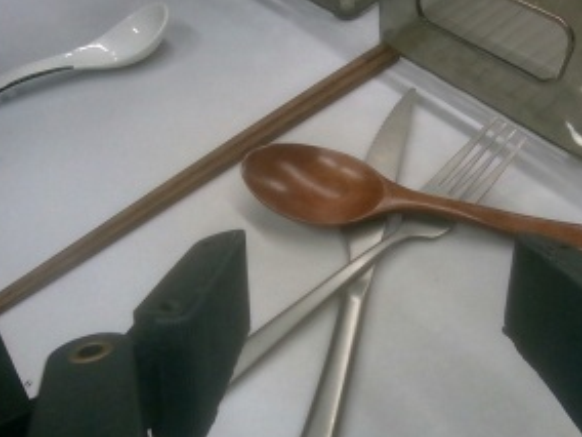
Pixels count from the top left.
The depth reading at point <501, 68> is 21.0 cm.
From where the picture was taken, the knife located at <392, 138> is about 22.9 cm away.
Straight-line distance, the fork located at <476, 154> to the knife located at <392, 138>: 4.3 cm.
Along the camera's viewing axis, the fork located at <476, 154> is 21.5 cm out.
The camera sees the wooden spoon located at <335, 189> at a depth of 19.8 cm.
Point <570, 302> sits 7.3 cm from the camera.
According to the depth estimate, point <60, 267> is 21.6 cm from the camera.
